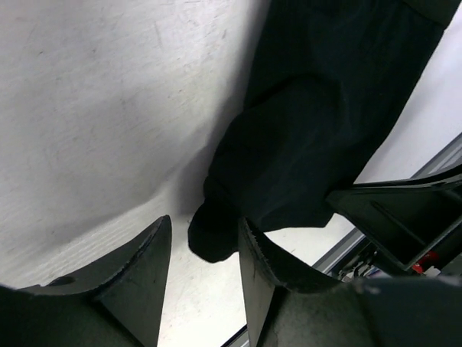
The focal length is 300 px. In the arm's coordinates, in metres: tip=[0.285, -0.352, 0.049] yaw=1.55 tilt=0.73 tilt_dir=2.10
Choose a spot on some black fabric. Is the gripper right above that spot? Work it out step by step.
Black fabric: at (338, 64)
Going straight down, the gripper lands at: (172, 194)
Offset right in the image ≈ 0.116 m
Offset up in the image ≈ 0.062 m
Image right, in the arm's axes = (cos(yaw), sin(yaw)) = (cos(1.55), sin(1.55)) = (0.021, 1.000)
Image up, in the arm's axes = (-sin(yaw), cos(yaw)) = (-1.000, 0.021)
Move = offset right × image right + offset up × image up = 0.116 × (0.021, 1.000) + 0.062 × (-1.000, 0.021) = (-0.060, 0.117) m
New position = tip + move = (0.285, -0.352) + (-0.060, 0.117) = (0.225, -0.235) m
Distance to move = √((-0.060)² + 0.117²) = 0.131 m
Lined up (within 0.02 m)? 0.131 ≥ 0.02, so no
